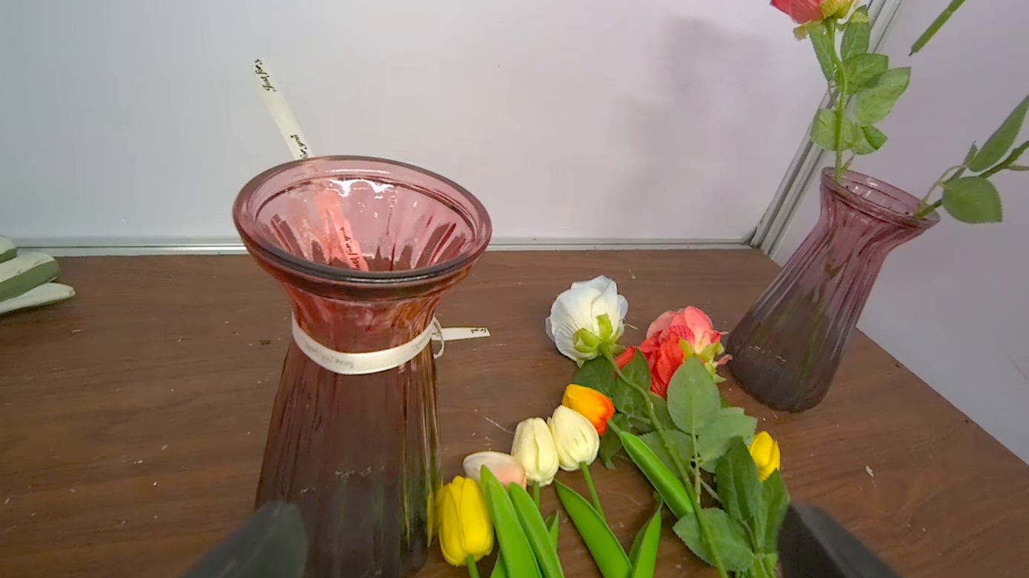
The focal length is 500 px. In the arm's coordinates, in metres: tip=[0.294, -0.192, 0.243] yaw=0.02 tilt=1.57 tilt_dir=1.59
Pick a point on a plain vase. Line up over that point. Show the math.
Plain vase: pixel (363, 233)
Going straight down, the gripper lands: below the image
Offset right in the image ≈ -0.072 m
Offset up in the image ≈ 0.143 m
Image right, in the arm's axes = (cos(yaw), sin(yaw)) = (cos(0.02), sin(0.02)) = (1.000, 0.020)
Image up, in the arm's axes = (-sin(yaw), cos(yaw)) = (-0.020, 1.000)
Move = offset right · image right + offset up · image up = -0.072 · (1.000, 0.020) + 0.143 · (-0.020, 1.000) = (-0.075, 0.142) m
Target = tip + move = (0.294, -0.192) + (-0.075, 0.142) = (0.219, -0.050) m
Distance to move = √((-0.075)² + 0.142²) = 0.161 m
Already lined up (within 0.02 m)? 0.161 ≥ 0.02, so no
